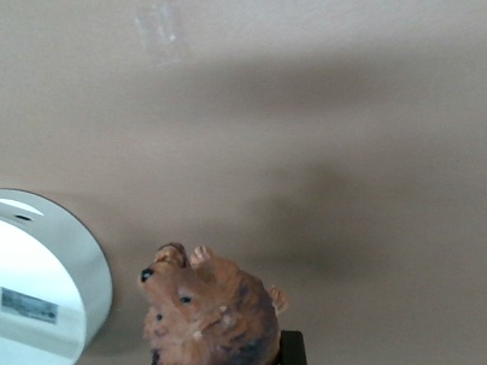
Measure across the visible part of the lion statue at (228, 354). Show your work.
Actual size: about 3.3 cm
Edges: (153, 354), (277, 354)
Apparent size = 277 - 153 = 124 px
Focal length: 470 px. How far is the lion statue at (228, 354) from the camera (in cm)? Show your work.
Depth = focal length * actual size / apparent size = 470 * 3.3 / 124 = 12.5 cm
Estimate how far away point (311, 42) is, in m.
0.230
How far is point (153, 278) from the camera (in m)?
0.118
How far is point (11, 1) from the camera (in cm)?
23.6
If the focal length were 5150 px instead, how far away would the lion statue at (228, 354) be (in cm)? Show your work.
Depth = focal length * actual size / apparent size = 5150 * 3.3 / 124 = 137.1 cm
